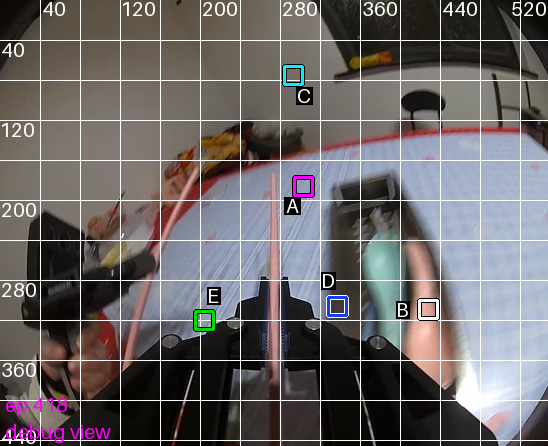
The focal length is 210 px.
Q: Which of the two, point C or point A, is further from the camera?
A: point C
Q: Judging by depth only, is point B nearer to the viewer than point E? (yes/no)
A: yes
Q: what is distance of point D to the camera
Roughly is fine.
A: 19 cm
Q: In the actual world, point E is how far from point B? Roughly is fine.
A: 25 cm
